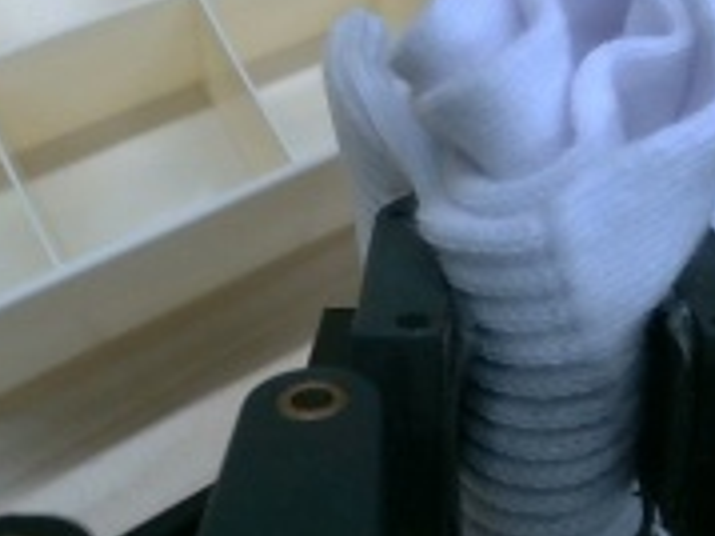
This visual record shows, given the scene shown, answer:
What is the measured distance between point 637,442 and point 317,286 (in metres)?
0.169

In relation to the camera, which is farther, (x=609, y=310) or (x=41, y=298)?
(x=41, y=298)

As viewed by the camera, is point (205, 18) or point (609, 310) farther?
point (205, 18)

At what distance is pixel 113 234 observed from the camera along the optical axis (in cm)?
24.9

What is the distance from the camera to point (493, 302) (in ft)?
0.277

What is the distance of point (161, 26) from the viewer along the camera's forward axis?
0.755 feet

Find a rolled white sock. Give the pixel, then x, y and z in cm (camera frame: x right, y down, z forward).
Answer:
(593, 102), at (2.3, -1.6, 8.2)

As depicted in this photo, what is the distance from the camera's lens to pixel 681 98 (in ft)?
0.277

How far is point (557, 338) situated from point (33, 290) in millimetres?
120

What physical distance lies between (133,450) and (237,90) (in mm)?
96

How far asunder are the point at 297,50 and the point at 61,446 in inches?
5.18

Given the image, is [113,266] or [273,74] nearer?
[113,266]

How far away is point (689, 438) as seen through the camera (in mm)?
75

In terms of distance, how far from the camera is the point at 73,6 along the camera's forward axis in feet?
0.882

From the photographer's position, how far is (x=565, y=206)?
0.079 meters

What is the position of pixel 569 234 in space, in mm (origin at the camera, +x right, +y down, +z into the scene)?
(20, -3, 79)

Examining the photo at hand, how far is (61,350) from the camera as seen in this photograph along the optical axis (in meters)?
0.224

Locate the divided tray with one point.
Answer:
(17, 42)

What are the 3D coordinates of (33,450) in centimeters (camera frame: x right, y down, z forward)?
(-7.9, 4.5, 23.1)
